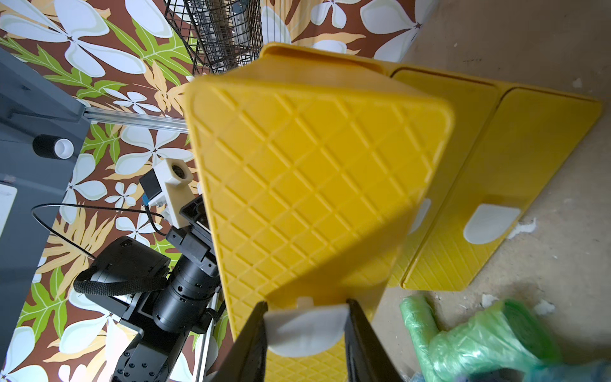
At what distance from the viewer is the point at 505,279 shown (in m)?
0.19

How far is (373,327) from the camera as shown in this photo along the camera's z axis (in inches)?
17.25

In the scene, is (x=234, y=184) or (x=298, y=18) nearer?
(x=234, y=184)

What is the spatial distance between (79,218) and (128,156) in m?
0.23

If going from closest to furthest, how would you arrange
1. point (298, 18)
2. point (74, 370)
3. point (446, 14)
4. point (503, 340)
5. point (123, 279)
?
1. point (503, 340)
2. point (123, 279)
3. point (446, 14)
4. point (298, 18)
5. point (74, 370)

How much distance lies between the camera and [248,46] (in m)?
0.31

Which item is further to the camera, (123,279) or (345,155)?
(123,279)

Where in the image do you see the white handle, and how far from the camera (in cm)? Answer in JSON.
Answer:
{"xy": [305, 330], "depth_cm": 8.8}

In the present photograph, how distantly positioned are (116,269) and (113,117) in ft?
2.63

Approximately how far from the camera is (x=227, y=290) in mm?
92

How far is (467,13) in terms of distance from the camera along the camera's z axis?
26.9 cm

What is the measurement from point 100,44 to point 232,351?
71.6 cm

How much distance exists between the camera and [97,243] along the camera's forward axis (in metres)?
0.69

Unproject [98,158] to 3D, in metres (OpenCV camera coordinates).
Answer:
(-0.724, -0.106, 0.752)

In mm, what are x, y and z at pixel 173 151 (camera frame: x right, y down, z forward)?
(-483, -135, 791)

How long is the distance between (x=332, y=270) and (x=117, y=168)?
3.100ft

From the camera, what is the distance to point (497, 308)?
0.567ft

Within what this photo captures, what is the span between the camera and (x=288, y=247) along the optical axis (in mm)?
82
